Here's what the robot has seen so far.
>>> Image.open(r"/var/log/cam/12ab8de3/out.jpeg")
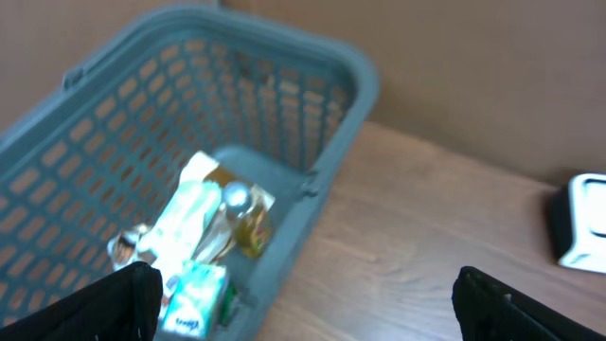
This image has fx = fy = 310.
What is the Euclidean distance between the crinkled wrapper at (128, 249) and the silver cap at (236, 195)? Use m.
0.21 m.
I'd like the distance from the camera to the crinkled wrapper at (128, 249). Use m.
0.44 m.
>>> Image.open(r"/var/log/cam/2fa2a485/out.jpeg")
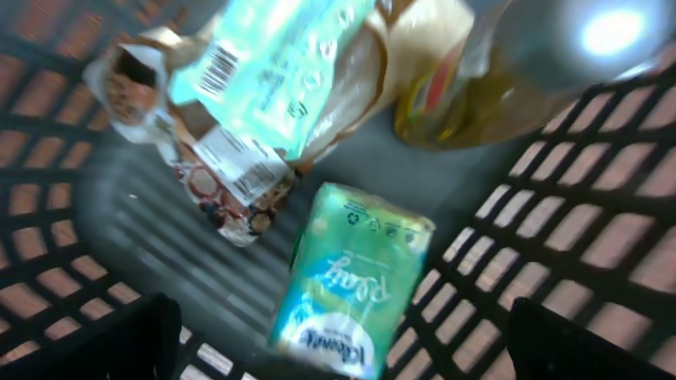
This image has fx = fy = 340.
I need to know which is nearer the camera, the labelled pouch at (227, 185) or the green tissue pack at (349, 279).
The green tissue pack.
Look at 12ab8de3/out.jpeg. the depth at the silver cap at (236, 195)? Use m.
0.36 m.
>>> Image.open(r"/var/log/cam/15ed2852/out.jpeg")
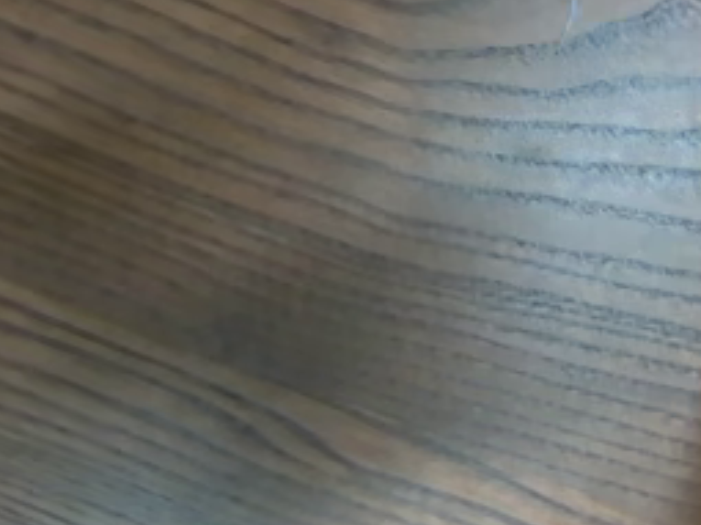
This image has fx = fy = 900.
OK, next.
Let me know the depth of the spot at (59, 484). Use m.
0.23 m.
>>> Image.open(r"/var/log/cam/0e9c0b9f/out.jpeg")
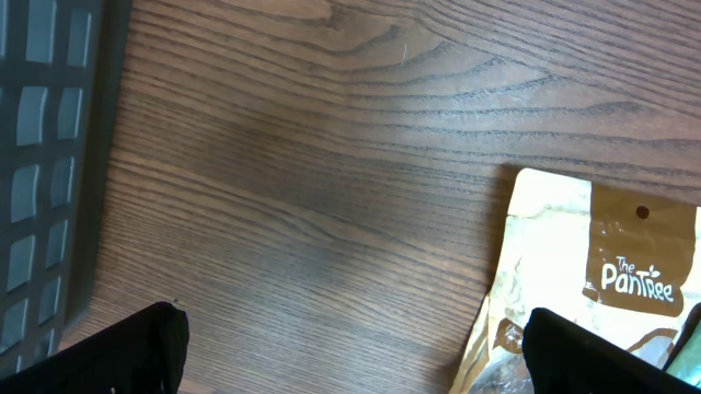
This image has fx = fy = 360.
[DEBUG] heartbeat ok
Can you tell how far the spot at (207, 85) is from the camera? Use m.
0.22 m.
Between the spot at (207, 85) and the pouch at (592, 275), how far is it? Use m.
0.25 m.
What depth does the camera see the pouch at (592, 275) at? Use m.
0.19 m.
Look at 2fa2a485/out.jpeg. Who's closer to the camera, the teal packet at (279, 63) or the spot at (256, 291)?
The teal packet at (279, 63).
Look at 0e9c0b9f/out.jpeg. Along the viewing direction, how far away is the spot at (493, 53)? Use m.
0.21 m.
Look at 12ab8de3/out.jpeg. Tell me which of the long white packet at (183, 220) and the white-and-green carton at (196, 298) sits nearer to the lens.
The white-and-green carton.
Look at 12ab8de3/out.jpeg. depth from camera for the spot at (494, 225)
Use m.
0.51 m.
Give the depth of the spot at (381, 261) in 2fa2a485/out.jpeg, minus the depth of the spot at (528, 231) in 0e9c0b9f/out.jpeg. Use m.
-0.06 m.
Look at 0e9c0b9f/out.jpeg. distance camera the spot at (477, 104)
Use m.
0.21 m.
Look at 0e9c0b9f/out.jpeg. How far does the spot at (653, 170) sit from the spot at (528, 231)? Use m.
0.09 m.
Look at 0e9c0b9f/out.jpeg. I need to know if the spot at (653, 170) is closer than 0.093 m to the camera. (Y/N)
N.
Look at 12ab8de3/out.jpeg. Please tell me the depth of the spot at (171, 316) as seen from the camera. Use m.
0.32 m.
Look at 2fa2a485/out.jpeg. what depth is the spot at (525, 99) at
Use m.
0.11 m.
